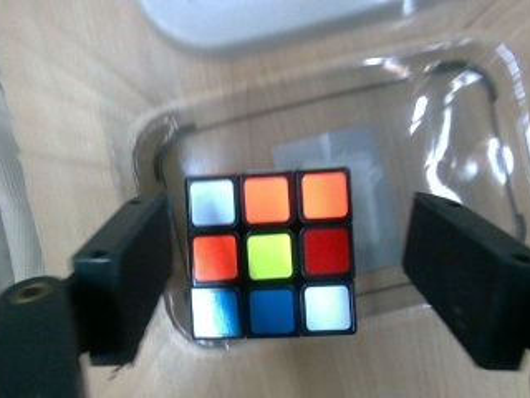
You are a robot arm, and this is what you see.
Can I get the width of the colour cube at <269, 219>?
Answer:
54 mm.
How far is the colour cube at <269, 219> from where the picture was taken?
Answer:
124 mm.
